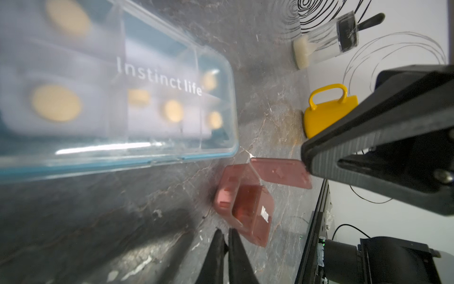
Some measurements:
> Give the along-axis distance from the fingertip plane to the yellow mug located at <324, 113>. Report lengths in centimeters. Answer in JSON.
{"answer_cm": 25.7}
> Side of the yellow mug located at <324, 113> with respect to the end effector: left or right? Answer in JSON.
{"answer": "right"}
